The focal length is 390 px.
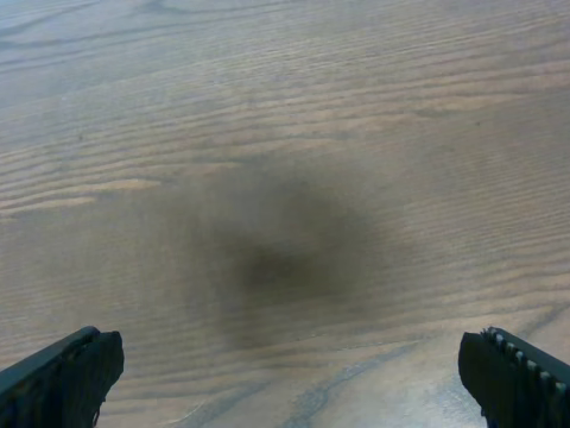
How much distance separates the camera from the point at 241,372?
0.897ft

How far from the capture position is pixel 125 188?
13.82 inches

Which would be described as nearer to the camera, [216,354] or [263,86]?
[216,354]

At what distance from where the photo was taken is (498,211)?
0.30m

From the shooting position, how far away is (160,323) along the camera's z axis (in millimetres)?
295

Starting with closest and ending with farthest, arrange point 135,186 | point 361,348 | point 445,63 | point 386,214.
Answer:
point 361,348
point 386,214
point 135,186
point 445,63

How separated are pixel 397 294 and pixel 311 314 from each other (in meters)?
0.07

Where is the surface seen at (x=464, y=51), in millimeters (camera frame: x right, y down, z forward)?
(178, -161, 377)

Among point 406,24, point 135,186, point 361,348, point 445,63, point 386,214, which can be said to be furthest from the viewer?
point 406,24

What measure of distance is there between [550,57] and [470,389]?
39.5 cm

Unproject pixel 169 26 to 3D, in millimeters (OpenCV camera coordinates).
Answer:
(-132, -213, 441)

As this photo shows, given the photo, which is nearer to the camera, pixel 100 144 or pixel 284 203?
pixel 284 203

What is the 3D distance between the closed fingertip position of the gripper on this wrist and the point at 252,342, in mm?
197

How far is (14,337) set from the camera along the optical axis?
11.93 inches

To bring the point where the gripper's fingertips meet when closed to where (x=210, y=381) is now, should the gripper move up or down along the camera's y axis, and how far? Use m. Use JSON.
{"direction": "down", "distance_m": 0.084}

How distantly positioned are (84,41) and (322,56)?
27.6cm

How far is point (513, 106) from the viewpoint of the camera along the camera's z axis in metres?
0.34

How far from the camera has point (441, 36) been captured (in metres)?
0.39

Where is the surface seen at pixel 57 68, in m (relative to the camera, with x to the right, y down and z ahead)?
(-0.253, -0.162, 0.430)

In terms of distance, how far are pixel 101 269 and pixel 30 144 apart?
169 millimetres

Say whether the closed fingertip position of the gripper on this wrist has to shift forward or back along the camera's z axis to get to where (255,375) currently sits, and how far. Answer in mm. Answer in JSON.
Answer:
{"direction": "forward", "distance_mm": 177}

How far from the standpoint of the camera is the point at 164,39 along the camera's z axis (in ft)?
1.42

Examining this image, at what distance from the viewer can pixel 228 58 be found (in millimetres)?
408

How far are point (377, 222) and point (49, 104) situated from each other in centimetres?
35.9

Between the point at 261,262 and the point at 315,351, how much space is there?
7.9cm

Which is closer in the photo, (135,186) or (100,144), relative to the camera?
(135,186)

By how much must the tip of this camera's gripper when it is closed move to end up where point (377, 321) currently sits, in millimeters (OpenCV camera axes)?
(66, 44, 183)
